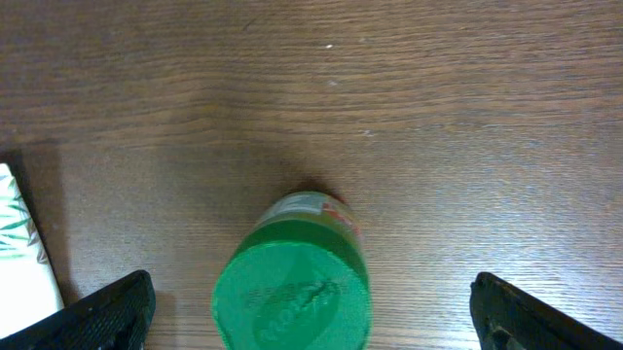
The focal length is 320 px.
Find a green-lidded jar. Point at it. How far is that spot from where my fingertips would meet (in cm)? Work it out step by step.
Where the fingertips would meet: pixel (308, 290), depth: about 9.5 cm
Green-lidded jar: pixel (293, 305), depth: about 12.4 cm
Ahead = object depth - fingertip depth = 12.4 - 9.5 = 2.9 cm
Right of the fingertips: about -0.6 cm
Down from the fingertips: about 1.7 cm
Total distance = sqrt(ahead^2 + right^2 + down^2) = sqrt(2.9^2 + (-0.6)^2 + 1.7^2) = 3.4 cm
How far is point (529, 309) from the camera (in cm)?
7.0
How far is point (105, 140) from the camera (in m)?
0.211
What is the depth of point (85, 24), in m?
0.198
